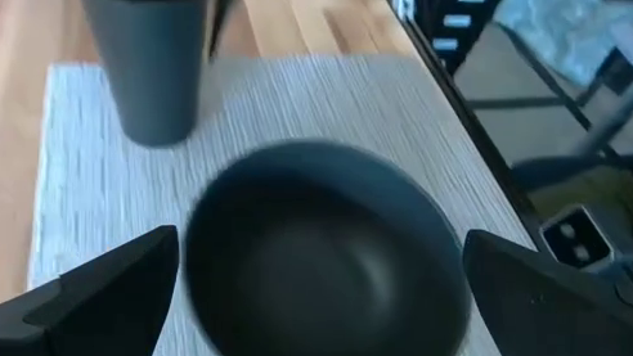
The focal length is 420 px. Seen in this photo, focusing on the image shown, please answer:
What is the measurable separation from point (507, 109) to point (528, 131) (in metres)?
0.13

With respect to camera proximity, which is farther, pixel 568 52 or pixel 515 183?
pixel 568 52

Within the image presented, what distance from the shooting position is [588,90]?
6.899 ft

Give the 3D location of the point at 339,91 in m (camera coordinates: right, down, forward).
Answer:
(0.021, -0.084, 0.408)

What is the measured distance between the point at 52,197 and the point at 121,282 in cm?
25.0

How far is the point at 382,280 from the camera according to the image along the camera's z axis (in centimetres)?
26.9

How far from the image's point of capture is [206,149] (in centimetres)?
33.0

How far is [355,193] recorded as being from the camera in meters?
0.28

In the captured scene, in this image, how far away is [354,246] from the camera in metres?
0.28

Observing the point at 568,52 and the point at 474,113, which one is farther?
the point at 568,52

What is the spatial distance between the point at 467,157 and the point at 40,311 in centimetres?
38.4

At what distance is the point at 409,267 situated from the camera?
262mm

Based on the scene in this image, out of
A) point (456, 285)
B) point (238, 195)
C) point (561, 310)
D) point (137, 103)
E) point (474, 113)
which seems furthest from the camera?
point (474, 113)

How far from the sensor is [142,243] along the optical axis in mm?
91

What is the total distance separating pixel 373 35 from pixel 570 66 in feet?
7.17

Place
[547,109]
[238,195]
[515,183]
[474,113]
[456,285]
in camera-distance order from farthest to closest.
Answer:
[547,109] > [474,113] > [515,183] > [238,195] > [456,285]

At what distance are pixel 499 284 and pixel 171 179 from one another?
0.856 feet

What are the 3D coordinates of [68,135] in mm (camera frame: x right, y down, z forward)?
(-190, -33, 307)

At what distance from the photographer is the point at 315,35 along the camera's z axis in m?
0.46

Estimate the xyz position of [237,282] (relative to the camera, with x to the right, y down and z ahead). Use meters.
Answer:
(-0.047, 0.062, 0.245)

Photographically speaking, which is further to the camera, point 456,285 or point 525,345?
point 456,285

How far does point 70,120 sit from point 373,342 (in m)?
0.28

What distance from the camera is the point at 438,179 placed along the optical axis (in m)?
0.37
